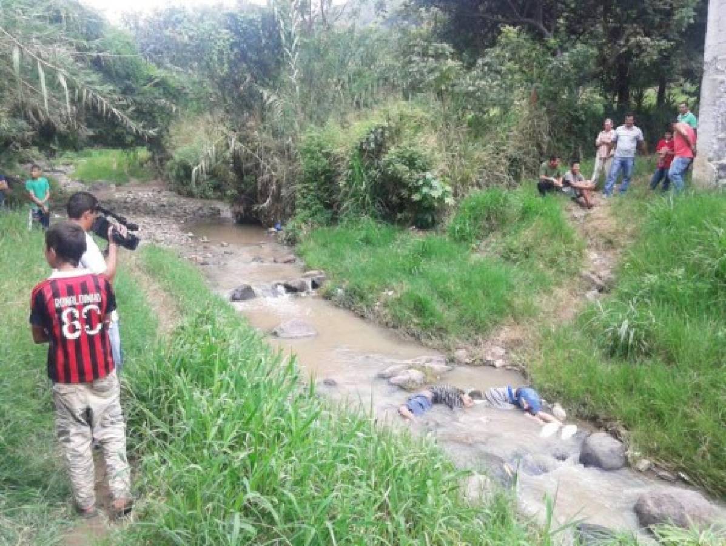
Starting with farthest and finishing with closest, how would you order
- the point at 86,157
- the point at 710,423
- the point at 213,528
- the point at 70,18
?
the point at 86,157
the point at 70,18
the point at 710,423
the point at 213,528

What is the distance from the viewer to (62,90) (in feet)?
21.3

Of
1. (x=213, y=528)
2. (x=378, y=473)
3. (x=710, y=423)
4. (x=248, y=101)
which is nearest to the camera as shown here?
(x=213, y=528)

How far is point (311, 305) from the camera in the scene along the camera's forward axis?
408 inches

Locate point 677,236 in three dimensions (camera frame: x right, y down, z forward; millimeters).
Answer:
(4185, -488, 8328)

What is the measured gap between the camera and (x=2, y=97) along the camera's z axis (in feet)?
23.6

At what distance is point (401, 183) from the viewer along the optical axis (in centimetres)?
1243

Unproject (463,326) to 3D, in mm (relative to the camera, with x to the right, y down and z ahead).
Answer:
(1380, 732, 8641)

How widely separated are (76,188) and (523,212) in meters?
19.3

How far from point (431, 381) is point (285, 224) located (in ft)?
28.6

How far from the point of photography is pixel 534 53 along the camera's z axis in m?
13.2

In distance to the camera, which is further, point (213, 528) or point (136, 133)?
point (136, 133)

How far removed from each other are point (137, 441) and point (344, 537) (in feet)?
6.35

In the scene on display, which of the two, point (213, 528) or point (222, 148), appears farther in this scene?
point (222, 148)

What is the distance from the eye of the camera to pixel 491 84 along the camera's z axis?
12.6 metres

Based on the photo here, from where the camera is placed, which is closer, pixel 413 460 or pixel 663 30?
pixel 413 460

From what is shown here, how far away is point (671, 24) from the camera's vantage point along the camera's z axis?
12.8 metres

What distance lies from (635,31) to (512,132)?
352 centimetres

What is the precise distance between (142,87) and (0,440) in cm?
1405

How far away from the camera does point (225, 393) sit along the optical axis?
409 centimetres

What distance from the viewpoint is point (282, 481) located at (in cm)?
327

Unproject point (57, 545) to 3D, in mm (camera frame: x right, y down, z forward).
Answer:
(-1576, 1405, 3236)

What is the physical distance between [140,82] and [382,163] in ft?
24.6
